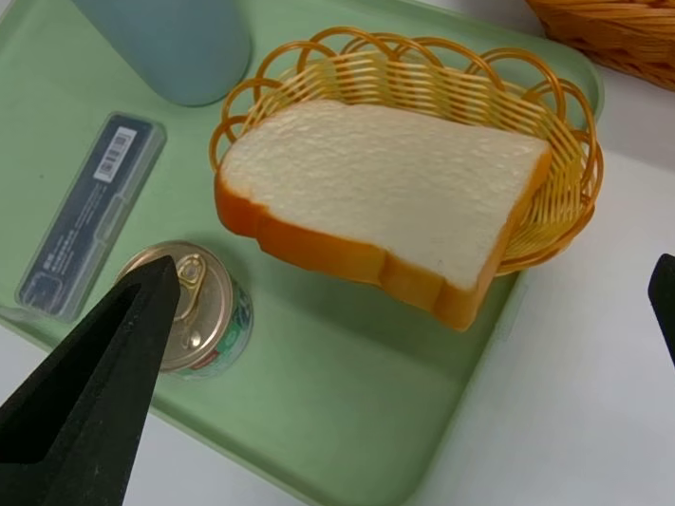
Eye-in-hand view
Grasp planning: width of the grey case? [centimetres] Round it. 4
depth of the tin can
[centimetres] Round it. 29
Tell me the actual length of the grey case. [centimetres] Round it. 13
How far is the small round wicker dish at (563, 137) from the green tray at (335, 402)? [centimetres] Round it. 16
Determine the distance from the grey case at (90, 213) to the tin can at (207, 311). [centimetres] Round it. 11
